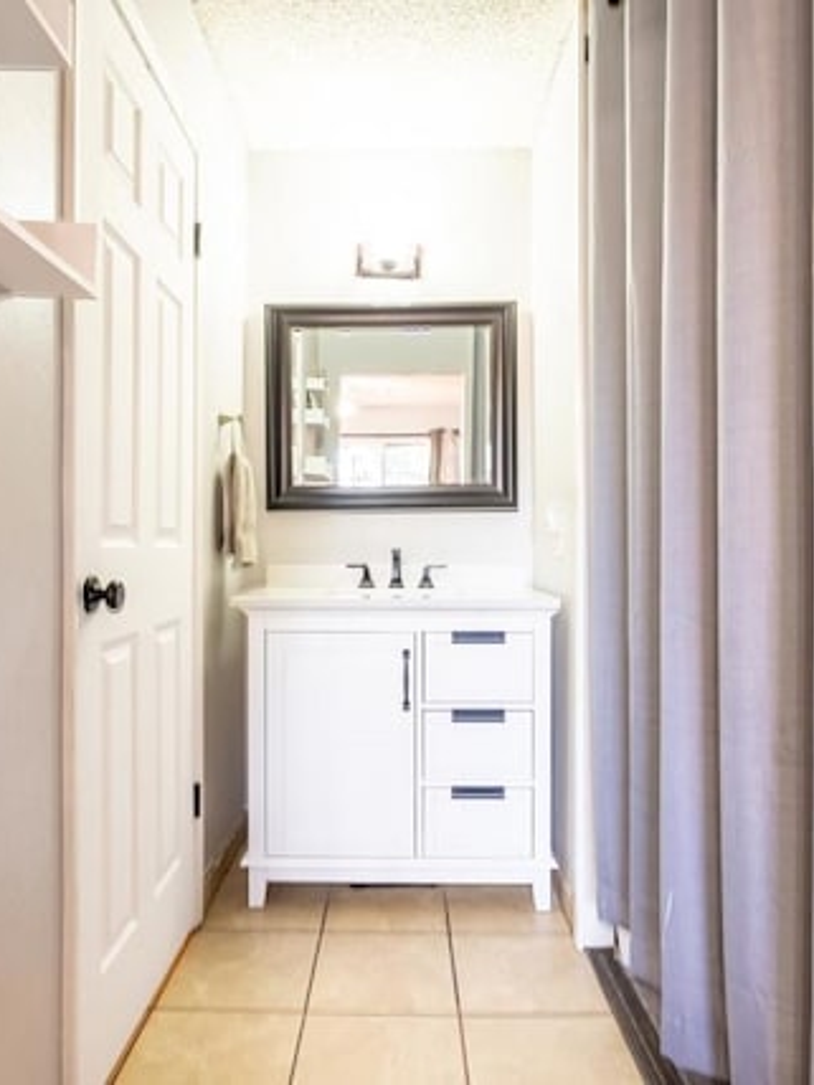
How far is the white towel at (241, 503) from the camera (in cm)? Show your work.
Edges: (240, 440), (241, 566)
Actual size ≈ 38.2 cm
Size in the image = sqrt((241 - 240)^2 + (566 - 440)^2) = 126 px
Focal length ≈ 780 px
Depth = focal length * actual size / size in the image = 780 * 38.2 / 126 = 236.5 cm
